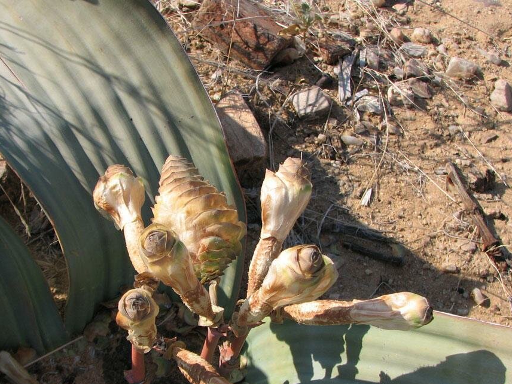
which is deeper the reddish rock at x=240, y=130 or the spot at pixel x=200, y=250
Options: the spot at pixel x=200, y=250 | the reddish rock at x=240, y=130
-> the reddish rock at x=240, y=130
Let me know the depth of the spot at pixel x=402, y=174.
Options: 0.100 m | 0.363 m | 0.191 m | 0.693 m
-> 0.693 m
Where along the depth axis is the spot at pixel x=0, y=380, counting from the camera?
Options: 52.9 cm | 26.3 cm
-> 52.9 cm
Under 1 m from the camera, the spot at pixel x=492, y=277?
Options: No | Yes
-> Yes
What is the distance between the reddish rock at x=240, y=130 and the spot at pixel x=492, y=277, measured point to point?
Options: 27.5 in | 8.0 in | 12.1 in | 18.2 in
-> 8.0 in
